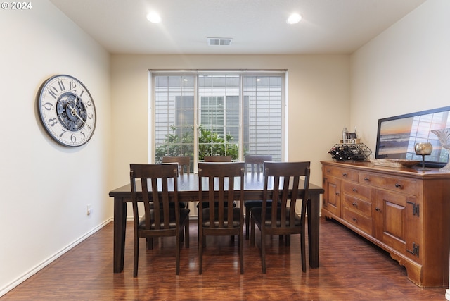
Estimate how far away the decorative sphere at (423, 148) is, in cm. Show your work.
Endpoints: (414, 148), (432, 148)
Physical size ≈ 16.7 cm
Size in the image = 432 − 414 = 18 px
Focal length ≈ 200 px
Distance from the camera = focal length × physical size / size in the image = 200 × 16.7 / 18 = 185.6 cm
